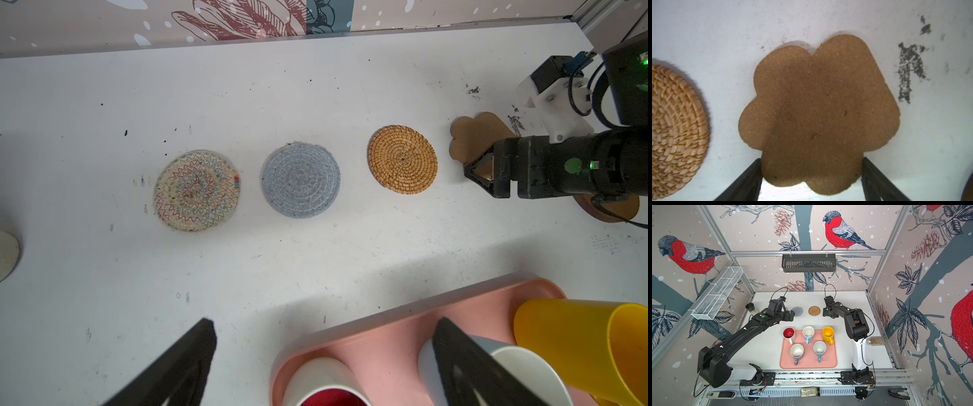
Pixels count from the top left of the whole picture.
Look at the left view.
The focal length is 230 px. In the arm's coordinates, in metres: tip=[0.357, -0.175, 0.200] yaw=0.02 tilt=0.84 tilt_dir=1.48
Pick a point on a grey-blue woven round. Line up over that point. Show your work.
Grey-blue woven round: at (300, 180)
Spot straight below the gripper: (303, 304)
Error right in the image ≈ -0.008 m
Error up in the image ≈ 0.148 m
Image right, in the arm's axes = (cos(yaw), sin(yaw)) = (cos(0.02), sin(0.02)) = (1.000, 0.020)
Image up, in the arm's axes = (-sin(yaw), cos(yaw)) = (-0.020, 1.000)
Move = error right * image right + error up * image up = -0.008 * (1.000, 0.020) + 0.148 * (-0.020, 1.000) = (-0.011, 0.148) m
New position = tip + move = (0.357, -0.175) + (-0.011, 0.148) = (0.346, -0.027) m
Distance to move = sqrt((-0.011)^2 + 0.148^2) = 0.148 m
Lined up already (within 0.02 m)? 0.148 >= 0.02, so no
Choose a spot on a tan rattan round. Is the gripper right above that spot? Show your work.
Tan rattan round: at (402, 160)
Spot straight below the gripper: (303, 304)
Error right in the image ≈ 0.143 m
Error up in the image ≈ 0.187 m
Image right, in the arm's axes = (cos(yaw), sin(yaw)) = (cos(0.02), sin(0.02)) = (1.000, 0.020)
Image up, in the arm's axes = (-sin(yaw), cos(yaw)) = (-0.020, 1.000)
Move = error right * image right + error up * image up = 0.143 * (1.000, 0.020) + 0.187 * (-0.020, 1.000) = (0.139, 0.190) m
New position = tip + move = (0.357, -0.175) + (0.139, 0.190) = (0.496, 0.015) m
Distance to move = sqrt(0.139^2 + 0.190^2) = 0.235 m
Lined up (within 0.02 m)? 0.235 >= 0.02, so no
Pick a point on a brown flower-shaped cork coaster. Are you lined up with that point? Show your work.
Brown flower-shaped cork coaster: at (470, 140)
Spot straight below the gripper: (303, 304)
Error right in the image ≈ 0.260 m
Error up in the image ≈ 0.225 m
Image right, in the arm's axes = (cos(yaw), sin(yaw)) = (cos(0.02), sin(0.02)) = (1.000, 0.020)
Image up, in the arm's axes = (-sin(yaw), cos(yaw)) = (-0.020, 1.000)
Move = error right * image right + error up * image up = 0.260 * (1.000, 0.020) + 0.225 * (-0.020, 1.000) = (0.256, 0.230) m
New position = tip + move = (0.357, -0.175) + (0.256, 0.230) = (0.613, 0.055) m
Distance to move = sqrt(0.256^2 + 0.230^2) = 0.344 m
Lined up (within 0.02 m)? 0.344 >= 0.02, so no
